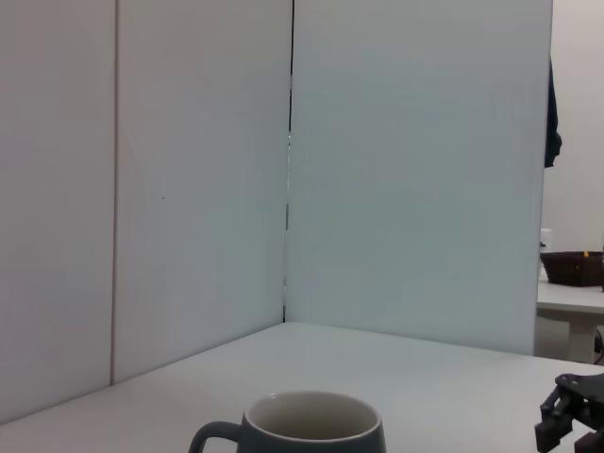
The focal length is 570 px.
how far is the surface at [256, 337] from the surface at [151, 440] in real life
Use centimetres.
About 39.5 cm
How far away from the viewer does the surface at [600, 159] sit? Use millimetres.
About 2564 mm
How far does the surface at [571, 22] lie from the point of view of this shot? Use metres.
About 2.567 m
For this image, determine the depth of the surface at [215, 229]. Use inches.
About 31.7 in
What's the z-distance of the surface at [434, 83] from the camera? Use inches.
About 34.6 in
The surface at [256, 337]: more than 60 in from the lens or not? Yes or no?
No
